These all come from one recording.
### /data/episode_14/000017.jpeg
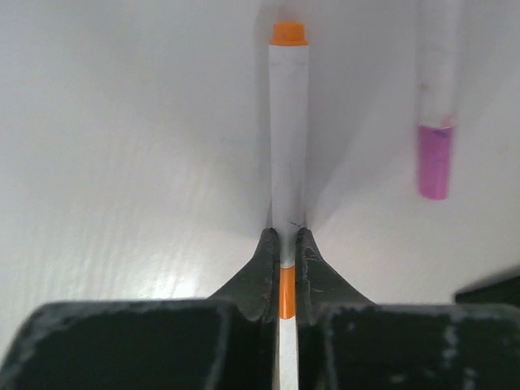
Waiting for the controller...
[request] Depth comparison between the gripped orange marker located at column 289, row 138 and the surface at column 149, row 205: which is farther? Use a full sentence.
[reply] Checking the gripped orange marker located at column 289, row 138 against the surface at column 149, row 205, the farther from the camera turns out to be the surface at column 149, row 205.
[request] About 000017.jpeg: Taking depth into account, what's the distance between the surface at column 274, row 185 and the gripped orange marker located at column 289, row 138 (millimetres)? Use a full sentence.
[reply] The real-world distance between the surface at column 274, row 185 and the gripped orange marker located at column 289, row 138 is approximately 21mm.
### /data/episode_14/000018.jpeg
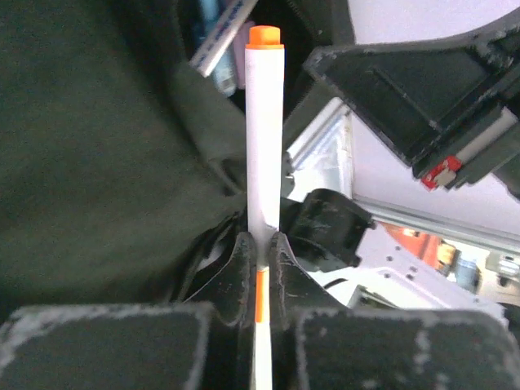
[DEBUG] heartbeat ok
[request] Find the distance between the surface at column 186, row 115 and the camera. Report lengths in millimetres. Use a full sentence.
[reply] Seen from the camera, the surface at column 186, row 115 lies at a depth of 200mm.
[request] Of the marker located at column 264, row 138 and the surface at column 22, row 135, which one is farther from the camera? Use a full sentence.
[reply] Of the surface at column 22, row 135 and the marker located at column 264, row 138, the one farther from the camera is the surface at column 22, row 135.
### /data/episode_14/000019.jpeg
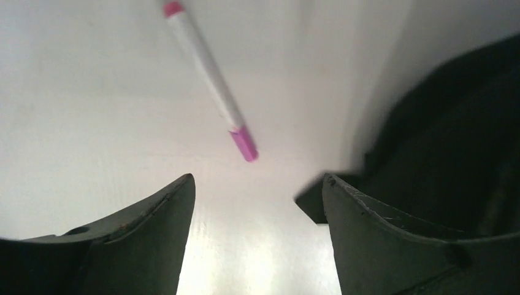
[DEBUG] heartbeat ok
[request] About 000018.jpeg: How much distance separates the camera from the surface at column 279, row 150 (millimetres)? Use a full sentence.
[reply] Looking through the camera, the surface at column 279, row 150 is about 132mm away.
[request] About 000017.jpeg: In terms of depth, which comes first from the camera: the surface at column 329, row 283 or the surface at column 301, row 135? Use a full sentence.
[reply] When the surface at column 329, row 283 and the surface at column 301, row 135 are compared by distance to the camera, the closer is the surface at column 329, row 283.
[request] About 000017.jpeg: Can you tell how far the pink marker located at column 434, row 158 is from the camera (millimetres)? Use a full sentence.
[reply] Seen from the camera, the pink marker located at column 434, row 158 lies at a depth of 127mm.
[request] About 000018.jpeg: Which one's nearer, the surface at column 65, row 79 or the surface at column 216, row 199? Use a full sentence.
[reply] Out of the surface at column 65, row 79 and the surface at column 216, row 199, closest to the camera is the surface at column 65, row 79.
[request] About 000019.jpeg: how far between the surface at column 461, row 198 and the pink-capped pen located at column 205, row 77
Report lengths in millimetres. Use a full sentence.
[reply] Between the surface at column 461, row 198 and the pink-capped pen located at column 205, row 77, the distance is 184mm.
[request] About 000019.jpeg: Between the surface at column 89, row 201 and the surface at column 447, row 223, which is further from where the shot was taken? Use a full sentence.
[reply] Of the surface at column 447, row 223 and the surface at column 89, row 201, the camera is farther from the surface at column 89, row 201.
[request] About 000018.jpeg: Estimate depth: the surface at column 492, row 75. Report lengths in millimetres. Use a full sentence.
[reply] Along the camera's viewing axis, the surface at column 492, row 75 is 157mm out.
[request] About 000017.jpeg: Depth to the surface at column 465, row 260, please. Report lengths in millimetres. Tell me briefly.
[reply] The surface at column 465, row 260 sits 158mm from the camera.
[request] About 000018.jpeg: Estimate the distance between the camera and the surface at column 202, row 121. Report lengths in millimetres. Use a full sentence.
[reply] The camera is separated from the surface at column 202, row 121 by 202mm.
